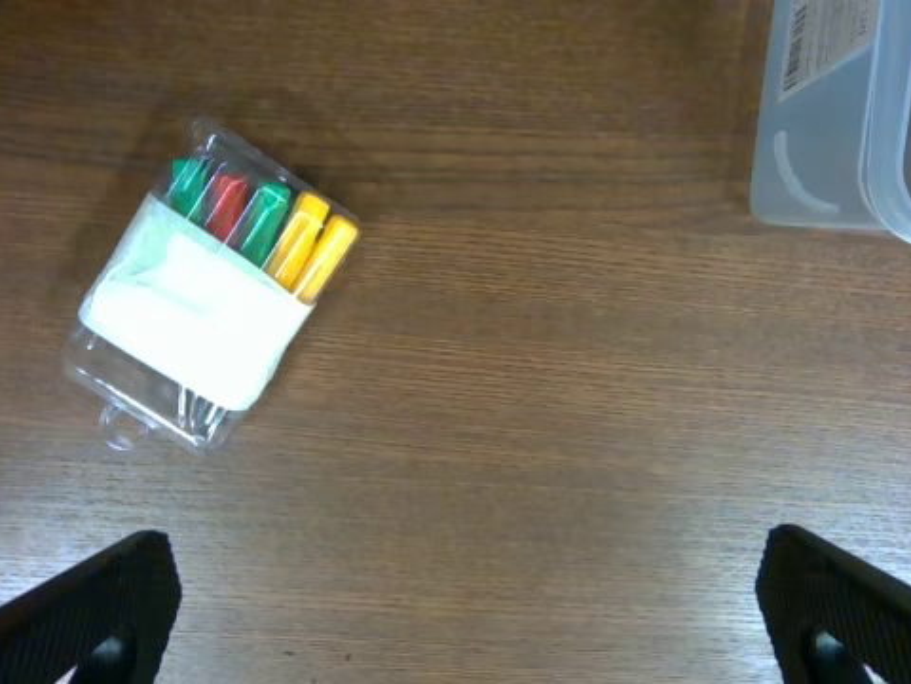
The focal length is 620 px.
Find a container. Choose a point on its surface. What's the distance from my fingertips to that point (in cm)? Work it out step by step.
Where the fingertips would meet: pixel (466, 562), depth ≈ 9.5 cm
Container: pixel (236, 240), depth ≈ 22.2 cm
Forward = object depth - fingertip depth = 22.2 - 9.5 = 12.7 cm
Right of the fingertips ≈ -8.4 cm
Down from the fingertips ≈ -7.1 cm
Straight-line distance = sqrt(forward^2 + right^2 + down^2) = sqrt(12.7^2 + (-8.4)^2 + (-7.1)^2) = 16.8 cm
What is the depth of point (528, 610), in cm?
26.5
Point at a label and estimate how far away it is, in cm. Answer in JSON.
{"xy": [826, 35], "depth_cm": 19.0}
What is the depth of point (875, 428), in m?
0.253
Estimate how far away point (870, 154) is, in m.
0.151
